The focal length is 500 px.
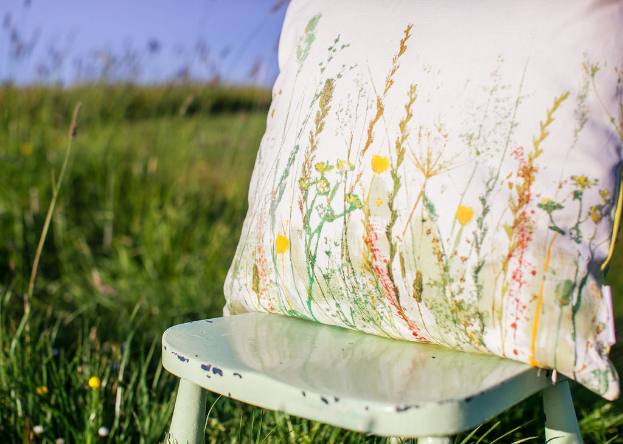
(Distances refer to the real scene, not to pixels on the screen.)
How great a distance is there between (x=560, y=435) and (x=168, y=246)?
1.43 m

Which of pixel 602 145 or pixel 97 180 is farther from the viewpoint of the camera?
pixel 97 180

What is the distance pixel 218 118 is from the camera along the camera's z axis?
2.53 metres

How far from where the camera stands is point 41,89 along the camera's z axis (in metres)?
2.20

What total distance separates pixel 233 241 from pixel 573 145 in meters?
1.59

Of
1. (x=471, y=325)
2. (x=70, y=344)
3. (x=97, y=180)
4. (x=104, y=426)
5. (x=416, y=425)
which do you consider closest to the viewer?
(x=416, y=425)

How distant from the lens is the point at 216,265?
1.82m

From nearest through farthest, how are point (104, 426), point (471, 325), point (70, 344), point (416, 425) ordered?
point (416, 425) < point (471, 325) < point (104, 426) < point (70, 344)

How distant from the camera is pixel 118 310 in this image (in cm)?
157

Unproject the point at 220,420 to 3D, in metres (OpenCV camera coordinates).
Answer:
(-0.20, 0.43, 1.09)

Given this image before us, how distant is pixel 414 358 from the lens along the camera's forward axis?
0.62 m

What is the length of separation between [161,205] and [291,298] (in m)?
1.43

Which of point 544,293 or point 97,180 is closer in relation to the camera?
point 544,293

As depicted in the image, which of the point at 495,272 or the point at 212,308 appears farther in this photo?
the point at 212,308

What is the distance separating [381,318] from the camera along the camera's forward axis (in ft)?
2.16

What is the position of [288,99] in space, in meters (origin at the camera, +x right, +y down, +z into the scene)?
(-0.03, -0.19, 0.76)

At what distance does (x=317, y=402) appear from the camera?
1.69 feet

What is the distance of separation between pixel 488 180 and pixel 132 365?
85 cm

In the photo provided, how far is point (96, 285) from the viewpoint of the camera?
1.55m

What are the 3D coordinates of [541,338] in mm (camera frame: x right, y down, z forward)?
(250, 127, 545)

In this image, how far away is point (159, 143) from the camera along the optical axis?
2.23m

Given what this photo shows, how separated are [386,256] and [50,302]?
53.8 inches

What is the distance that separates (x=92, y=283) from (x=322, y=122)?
4.48 ft
